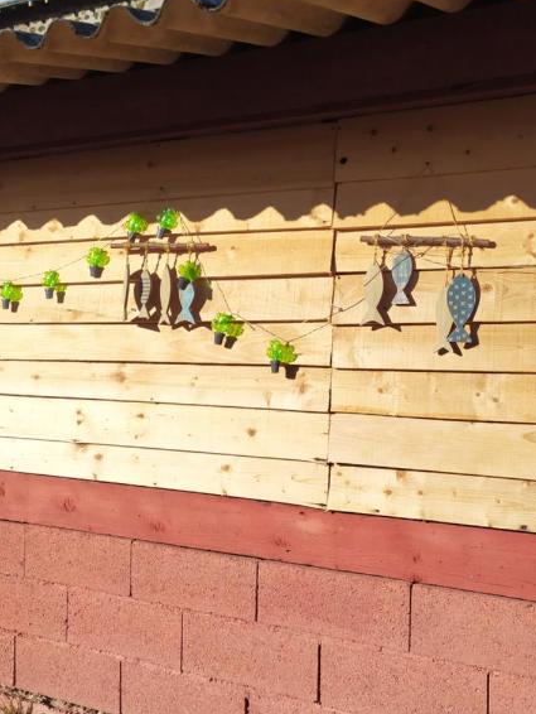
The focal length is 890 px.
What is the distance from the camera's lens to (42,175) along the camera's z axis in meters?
4.67

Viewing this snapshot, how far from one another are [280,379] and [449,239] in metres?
0.94

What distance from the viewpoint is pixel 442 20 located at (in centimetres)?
351

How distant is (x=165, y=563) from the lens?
4132 millimetres

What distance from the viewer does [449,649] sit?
3.46 meters

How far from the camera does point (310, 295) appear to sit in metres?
3.85

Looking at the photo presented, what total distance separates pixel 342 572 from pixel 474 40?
7.11ft

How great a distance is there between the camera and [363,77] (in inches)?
144

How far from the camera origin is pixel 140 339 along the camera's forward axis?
4276 millimetres

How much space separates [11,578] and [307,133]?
8.88ft

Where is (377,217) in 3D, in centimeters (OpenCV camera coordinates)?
(45, -58, 372)

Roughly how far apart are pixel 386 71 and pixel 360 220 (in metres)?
0.60

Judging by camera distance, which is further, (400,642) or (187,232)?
(187,232)

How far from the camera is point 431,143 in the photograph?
3.63 meters

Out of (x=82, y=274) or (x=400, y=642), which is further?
(x=82, y=274)

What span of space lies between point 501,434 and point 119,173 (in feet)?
7.41

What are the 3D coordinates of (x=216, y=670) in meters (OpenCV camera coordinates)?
(-0.23, 1.40, 3.97)

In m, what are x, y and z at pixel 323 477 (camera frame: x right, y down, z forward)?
(0.23, 0.51, 3.76)

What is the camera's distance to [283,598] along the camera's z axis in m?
3.82

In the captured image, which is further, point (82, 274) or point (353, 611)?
point (82, 274)

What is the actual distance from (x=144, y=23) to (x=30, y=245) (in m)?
1.67
